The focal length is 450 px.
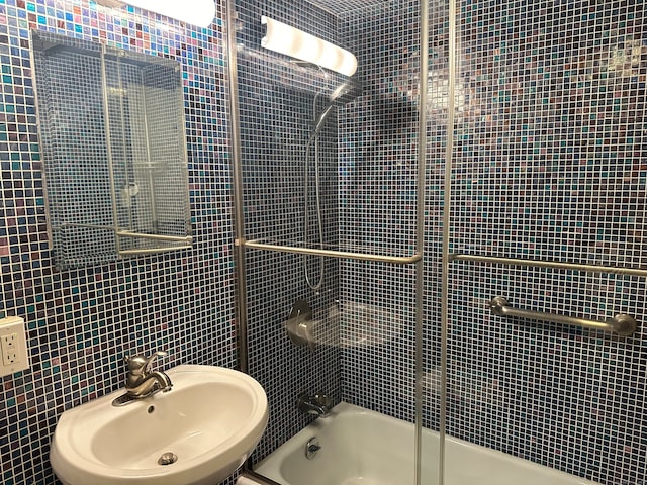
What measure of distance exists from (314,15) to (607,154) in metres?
1.20

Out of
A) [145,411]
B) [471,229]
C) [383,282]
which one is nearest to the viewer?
[145,411]

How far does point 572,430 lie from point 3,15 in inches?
93.3

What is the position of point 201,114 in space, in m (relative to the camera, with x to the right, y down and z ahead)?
(-0.43, -0.46, 1.61)

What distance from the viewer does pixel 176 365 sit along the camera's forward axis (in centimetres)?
158

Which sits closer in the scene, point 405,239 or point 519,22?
point 405,239

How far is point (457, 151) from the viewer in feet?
6.22

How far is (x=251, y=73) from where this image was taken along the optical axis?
170 centimetres

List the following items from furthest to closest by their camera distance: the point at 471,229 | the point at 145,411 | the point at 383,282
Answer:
the point at 471,229 → the point at 383,282 → the point at 145,411

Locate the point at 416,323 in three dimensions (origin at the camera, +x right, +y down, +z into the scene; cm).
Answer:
(32, 28, 155)

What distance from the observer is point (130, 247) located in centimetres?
140

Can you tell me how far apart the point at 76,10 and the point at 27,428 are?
1127mm

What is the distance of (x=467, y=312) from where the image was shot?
2.01m

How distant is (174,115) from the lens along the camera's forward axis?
1.51m

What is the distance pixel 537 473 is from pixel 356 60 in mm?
1827

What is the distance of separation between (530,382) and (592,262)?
22.6 inches

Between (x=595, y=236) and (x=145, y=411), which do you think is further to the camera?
(x=595, y=236)

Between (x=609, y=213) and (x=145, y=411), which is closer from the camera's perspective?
(x=145, y=411)

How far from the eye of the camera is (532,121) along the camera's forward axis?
1814 millimetres

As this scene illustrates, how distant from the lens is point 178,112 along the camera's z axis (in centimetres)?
152

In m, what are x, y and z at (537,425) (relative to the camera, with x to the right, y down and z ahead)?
(0.92, 0.79, 1.94)

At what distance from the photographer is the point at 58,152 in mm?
1204

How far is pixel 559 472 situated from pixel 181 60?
2202 mm
